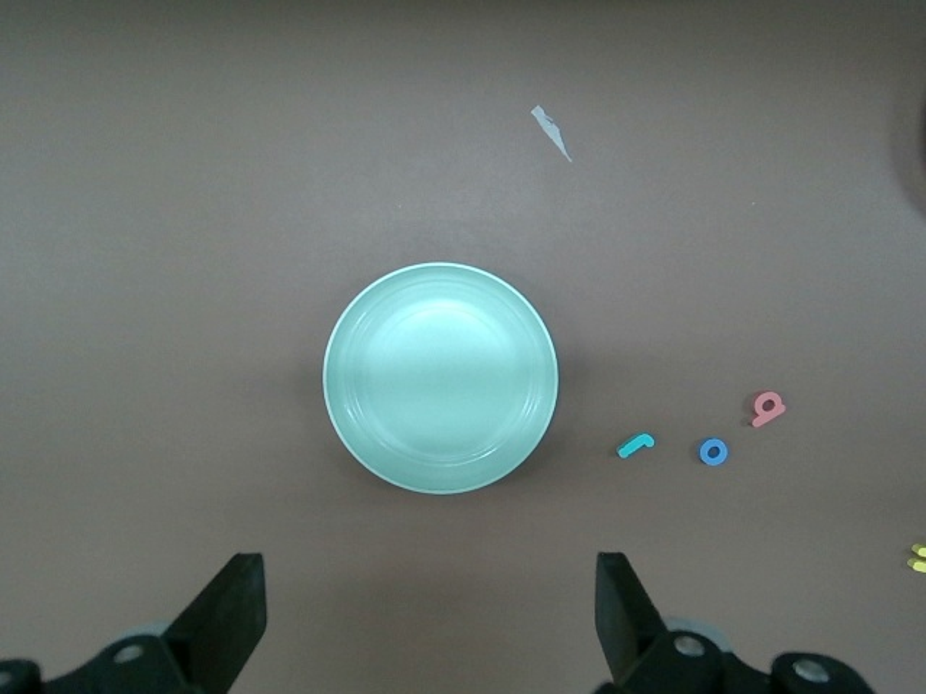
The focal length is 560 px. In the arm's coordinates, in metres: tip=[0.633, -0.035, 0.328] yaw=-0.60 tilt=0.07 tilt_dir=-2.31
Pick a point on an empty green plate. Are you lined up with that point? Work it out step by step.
Empty green plate: pixel (442, 378)
Where the gripper would land: (459, 366)
Error right in the picture ≈ -0.016 m
Error up in the picture ≈ -0.011 m
Picture right, in the arm's axes = (cos(yaw), sin(yaw)) = (cos(-0.60), sin(-0.60)) = (0.825, -0.565)
Picture up, in the arm's axes = (-sin(yaw), cos(yaw)) = (0.565, 0.825)
Move = error right · picture right + error up · picture up = -0.016 · (0.825, -0.565) + (-0.011) · (0.565, 0.825) = (-0.019, 0.000) m
Target = tip + move = (0.633, -0.035) + (-0.019, 0.000) = (0.614, -0.035) m
Length of the move = √((-0.019)² + 0.000²) = 0.019 m
Lined up (within 0.02 m)? 0.019 < 0.02, so yes
